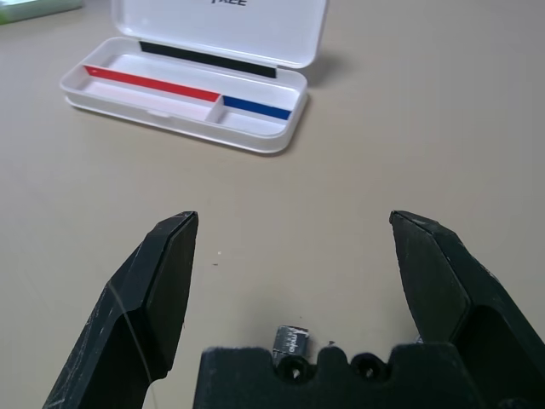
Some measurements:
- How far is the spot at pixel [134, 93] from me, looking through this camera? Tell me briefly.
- It's about 28.2 centimetres away.
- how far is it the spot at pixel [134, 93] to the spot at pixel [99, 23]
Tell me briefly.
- I'd say 14.0 centimetres.
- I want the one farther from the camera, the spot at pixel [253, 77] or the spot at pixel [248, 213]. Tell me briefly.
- My answer is the spot at pixel [253, 77].
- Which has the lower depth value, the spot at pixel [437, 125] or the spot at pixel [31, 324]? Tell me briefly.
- Going with the spot at pixel [31, 324].
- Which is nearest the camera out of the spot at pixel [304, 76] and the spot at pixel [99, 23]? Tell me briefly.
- The spot at pixel [304, 76], it seems.
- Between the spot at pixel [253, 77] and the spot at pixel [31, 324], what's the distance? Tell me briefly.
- That's roughly 24.0 centimetres.
